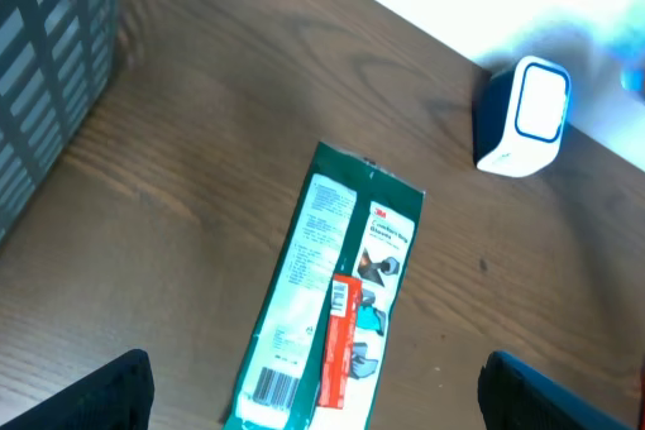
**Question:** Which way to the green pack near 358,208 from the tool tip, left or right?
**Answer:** right

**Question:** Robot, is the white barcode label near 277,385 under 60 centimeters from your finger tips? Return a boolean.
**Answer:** true

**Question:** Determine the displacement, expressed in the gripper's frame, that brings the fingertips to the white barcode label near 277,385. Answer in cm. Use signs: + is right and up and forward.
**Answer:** [-3.2, -21.5, 19.7]

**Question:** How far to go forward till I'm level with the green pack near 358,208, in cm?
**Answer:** 32.9

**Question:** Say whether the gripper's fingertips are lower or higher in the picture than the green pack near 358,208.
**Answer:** lower

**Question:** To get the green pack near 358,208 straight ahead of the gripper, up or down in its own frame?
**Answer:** down

